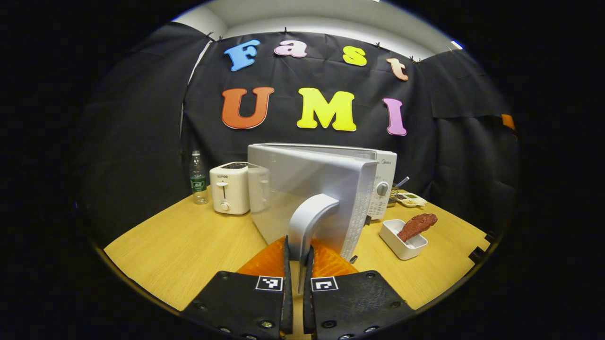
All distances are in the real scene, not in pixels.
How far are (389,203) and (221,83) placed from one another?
3.900 feet

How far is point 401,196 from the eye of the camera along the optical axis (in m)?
0.626

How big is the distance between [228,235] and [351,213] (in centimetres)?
33.9

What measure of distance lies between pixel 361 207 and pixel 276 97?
2.885 feet

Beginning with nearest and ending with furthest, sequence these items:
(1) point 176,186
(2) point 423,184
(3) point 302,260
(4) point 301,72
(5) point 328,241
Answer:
(3) point 302,260
(5) point 328,241
(1) point 176,186
(4) point 301,72
(2) point 423,184

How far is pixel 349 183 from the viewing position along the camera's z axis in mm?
112

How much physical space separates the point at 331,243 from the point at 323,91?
0.928 meters

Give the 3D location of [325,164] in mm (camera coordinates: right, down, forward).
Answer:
(21, -8, 125)

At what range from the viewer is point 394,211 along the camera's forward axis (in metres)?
0.494

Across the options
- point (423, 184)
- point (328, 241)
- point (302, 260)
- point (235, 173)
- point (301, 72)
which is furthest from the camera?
point (423, 184)

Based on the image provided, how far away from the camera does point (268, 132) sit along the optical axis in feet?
2.659

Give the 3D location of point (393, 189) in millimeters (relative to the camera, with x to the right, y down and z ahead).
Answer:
(390, 84, 550)

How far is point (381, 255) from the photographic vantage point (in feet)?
0.852

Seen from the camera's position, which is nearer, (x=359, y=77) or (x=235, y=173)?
(x=235, y=173)

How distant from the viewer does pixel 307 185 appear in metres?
0.142

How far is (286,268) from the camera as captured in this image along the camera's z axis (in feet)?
0.269

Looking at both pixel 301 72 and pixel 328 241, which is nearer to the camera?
pixel 328 241

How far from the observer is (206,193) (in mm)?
491

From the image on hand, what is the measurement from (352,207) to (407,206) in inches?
24.21

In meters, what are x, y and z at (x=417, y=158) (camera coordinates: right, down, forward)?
(0.837, -0.111, 0.849)

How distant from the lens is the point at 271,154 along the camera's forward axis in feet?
0.666

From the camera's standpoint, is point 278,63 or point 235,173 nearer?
point 235,173

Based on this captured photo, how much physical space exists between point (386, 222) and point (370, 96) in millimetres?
882
